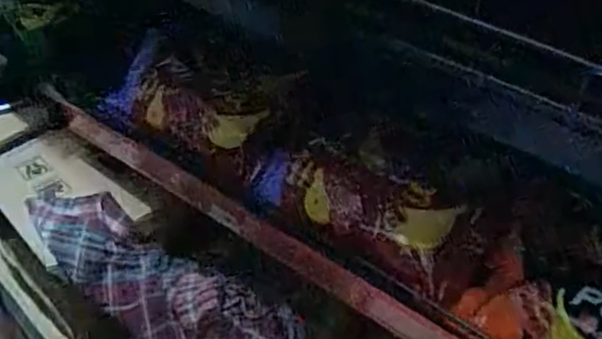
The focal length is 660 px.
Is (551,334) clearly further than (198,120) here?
No

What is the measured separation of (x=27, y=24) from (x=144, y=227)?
0.32 m

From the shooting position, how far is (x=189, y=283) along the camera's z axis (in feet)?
2.27

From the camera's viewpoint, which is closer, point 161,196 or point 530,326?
point 530,326

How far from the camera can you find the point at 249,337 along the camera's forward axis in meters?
0.66

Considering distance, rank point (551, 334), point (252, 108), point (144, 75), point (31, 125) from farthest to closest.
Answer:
point (31, 125)
point (144, 75)
point (252, 108)
point (551, 334)

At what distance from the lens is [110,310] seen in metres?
0.72

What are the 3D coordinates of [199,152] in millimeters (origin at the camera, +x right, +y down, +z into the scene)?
(-101, -17, 648)

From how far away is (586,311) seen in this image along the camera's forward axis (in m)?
0.48

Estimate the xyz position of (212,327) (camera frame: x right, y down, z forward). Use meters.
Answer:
(-0.088, 0.155, 0.664)

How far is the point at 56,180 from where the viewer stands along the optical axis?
31.91 inches

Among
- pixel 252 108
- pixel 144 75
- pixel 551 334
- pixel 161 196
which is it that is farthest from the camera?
pixel 161 196

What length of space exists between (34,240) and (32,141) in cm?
17.6

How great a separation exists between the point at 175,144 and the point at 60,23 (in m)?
0.31

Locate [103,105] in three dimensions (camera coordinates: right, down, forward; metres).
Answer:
(-0.225, -0.074, 0.734)

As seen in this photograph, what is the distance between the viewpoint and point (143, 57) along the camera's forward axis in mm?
728

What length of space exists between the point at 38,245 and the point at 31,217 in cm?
3.9

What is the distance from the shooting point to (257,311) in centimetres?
68.0

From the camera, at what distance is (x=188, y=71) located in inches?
26.66

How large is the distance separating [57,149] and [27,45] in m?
0.15

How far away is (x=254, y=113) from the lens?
24.93 inches

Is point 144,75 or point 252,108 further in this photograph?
point 144,75

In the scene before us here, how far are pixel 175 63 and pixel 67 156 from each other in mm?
249
